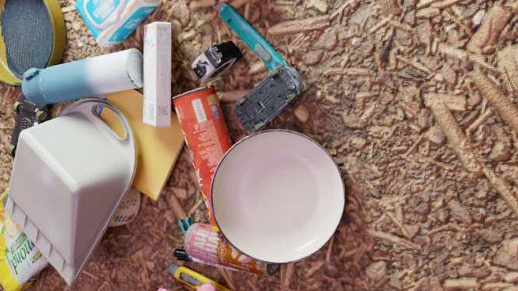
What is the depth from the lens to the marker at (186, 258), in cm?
116.9
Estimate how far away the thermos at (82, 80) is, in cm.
118.5
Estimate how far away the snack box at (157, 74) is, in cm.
110.7
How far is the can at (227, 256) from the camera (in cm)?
111.4
